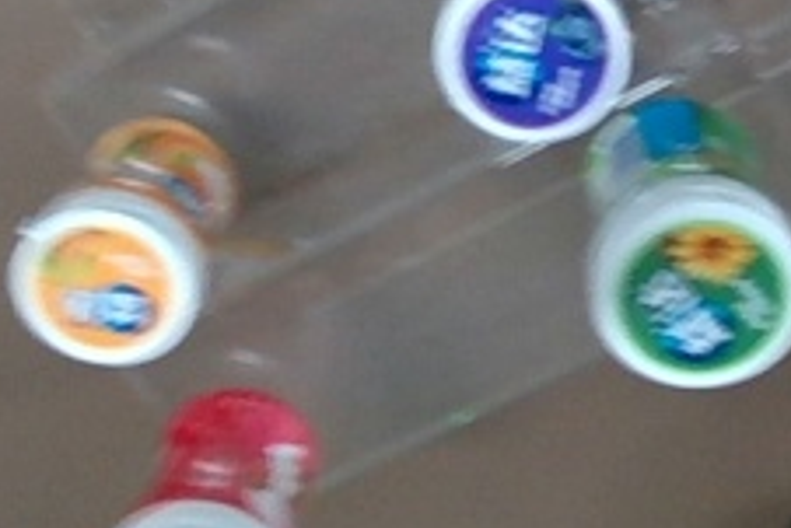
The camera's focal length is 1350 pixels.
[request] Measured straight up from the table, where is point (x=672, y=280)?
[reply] 9.0 inches
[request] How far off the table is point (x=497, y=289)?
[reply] 0.0 inches
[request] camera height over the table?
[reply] 21.3 inches
